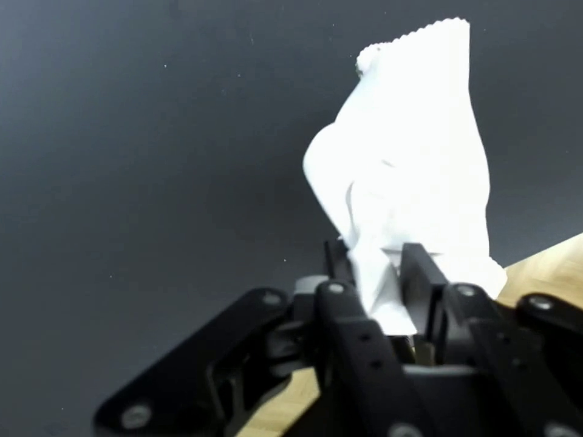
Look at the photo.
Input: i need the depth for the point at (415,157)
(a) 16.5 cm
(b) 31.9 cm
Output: a
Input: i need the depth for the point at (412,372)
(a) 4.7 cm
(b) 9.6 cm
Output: b
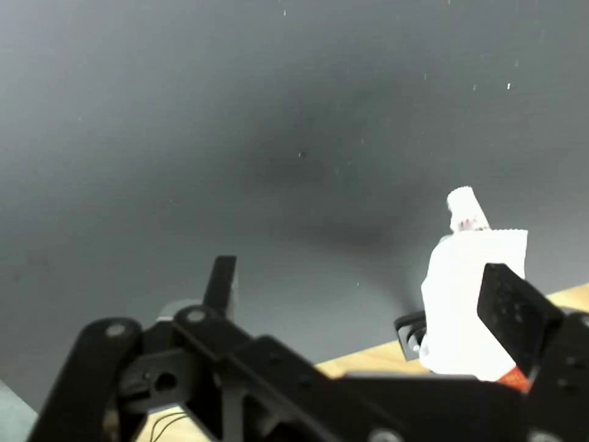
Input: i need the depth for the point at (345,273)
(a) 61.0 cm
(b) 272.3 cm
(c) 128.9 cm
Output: a
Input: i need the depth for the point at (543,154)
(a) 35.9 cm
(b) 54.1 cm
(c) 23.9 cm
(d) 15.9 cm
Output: b
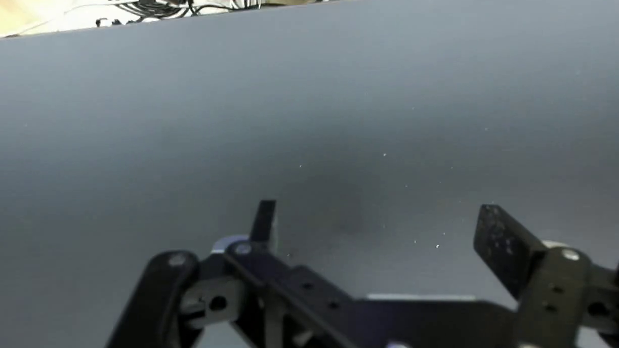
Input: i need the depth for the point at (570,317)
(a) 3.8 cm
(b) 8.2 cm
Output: b
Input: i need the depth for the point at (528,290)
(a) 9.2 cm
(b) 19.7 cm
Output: a
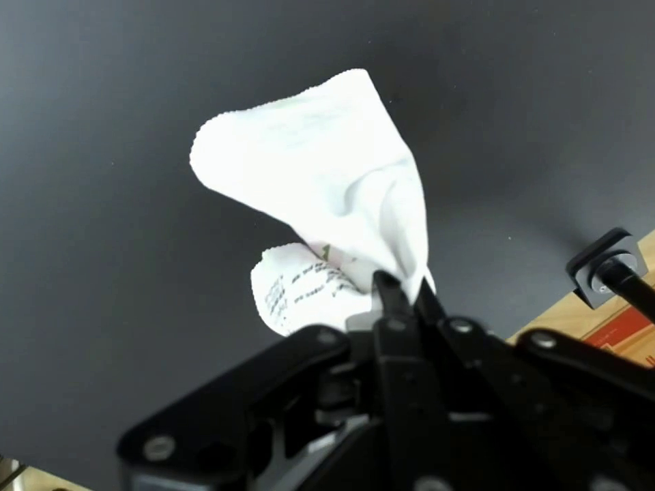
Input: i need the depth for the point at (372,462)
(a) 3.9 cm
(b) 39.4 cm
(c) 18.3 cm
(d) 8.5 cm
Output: d
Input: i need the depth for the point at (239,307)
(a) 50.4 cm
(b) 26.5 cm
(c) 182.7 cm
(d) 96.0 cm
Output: a
